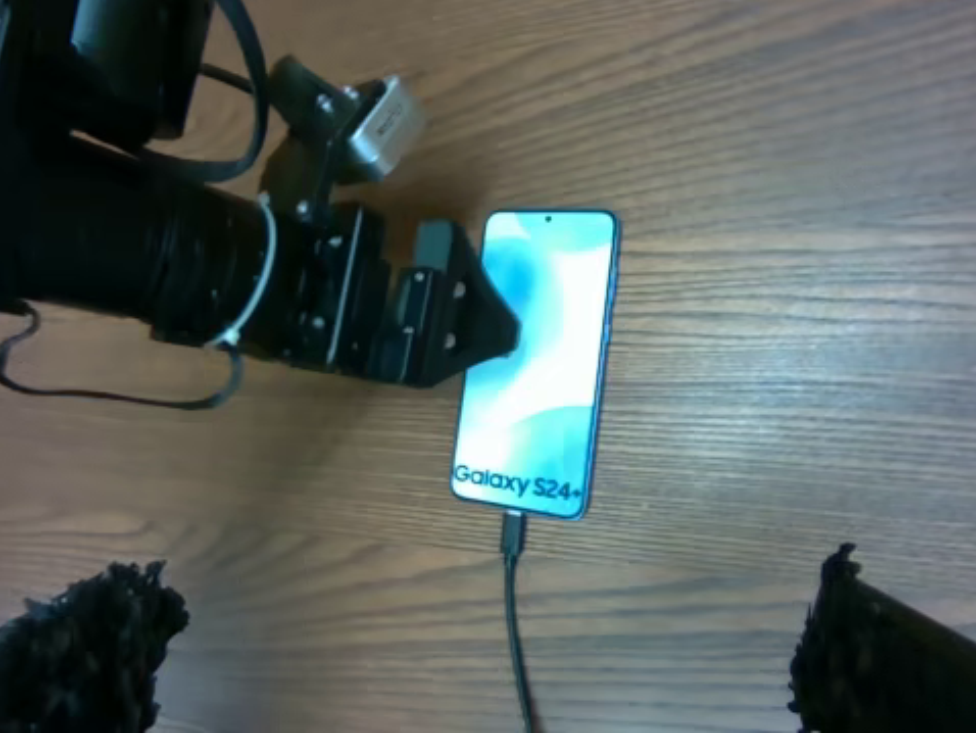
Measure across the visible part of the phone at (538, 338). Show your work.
Physical size ≈ 15.8 cm
Edges: (516, 510), (556, 210)
Size in pixels = √((556 - 516)² + (510 - 210)²) = 303 px
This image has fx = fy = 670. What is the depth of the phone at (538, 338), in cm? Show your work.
Distance from the camera = focal length × physical size / size in pixels = 670 × 15.8 / 303 = 34.9 cm
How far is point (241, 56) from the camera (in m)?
0.47
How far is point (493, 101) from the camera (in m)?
0.38
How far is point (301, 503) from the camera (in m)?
0.40
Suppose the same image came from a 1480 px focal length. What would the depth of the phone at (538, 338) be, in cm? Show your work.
Distance from the camera = focal length × physical size / size in pixels = 1480 × 15.8 / 303 = 77.2 cm
